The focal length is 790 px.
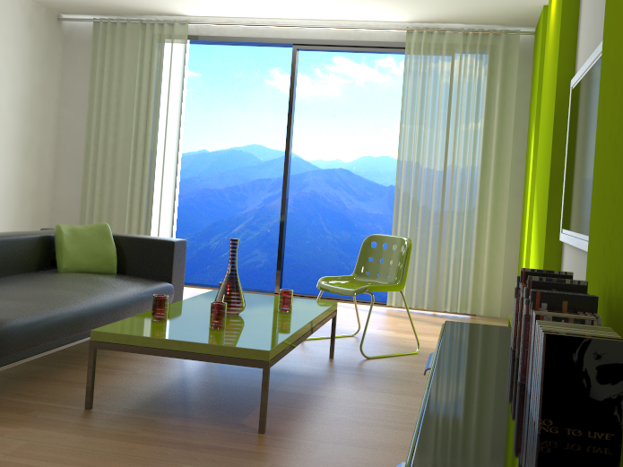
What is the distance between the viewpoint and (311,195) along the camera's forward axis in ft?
45.3

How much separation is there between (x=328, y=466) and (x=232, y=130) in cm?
1109

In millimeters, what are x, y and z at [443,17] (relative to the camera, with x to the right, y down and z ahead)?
(1160, -1901, 6904)

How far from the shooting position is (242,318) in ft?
13.4

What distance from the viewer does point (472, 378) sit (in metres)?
2.01

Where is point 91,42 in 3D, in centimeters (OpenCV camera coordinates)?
(-219, -190, 783)

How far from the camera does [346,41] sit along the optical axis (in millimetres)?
7450

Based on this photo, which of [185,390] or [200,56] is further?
[200,56]

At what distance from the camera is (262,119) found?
13.8 meters

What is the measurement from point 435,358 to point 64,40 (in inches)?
270

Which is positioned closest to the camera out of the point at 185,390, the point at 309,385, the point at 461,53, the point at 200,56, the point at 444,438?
the point at 444,438

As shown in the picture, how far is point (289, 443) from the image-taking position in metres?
3.25

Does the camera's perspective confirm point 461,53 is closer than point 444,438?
No

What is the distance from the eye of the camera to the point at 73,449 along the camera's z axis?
300 centimetres

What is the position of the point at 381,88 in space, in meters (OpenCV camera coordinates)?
(1.21, -2.50, 13.59)

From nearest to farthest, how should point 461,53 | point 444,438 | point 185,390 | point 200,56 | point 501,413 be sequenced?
point 444,438 → point 501,413 → point 185,390 → point 461,53 → point 200,56

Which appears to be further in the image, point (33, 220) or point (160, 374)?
point (33, 220)

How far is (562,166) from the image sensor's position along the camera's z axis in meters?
4.73

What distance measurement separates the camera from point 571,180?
4.25 metres

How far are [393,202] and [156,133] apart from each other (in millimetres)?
6598

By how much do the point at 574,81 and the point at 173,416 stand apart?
2805 millimetres

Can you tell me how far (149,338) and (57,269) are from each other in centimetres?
203

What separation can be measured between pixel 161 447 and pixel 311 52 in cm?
1135
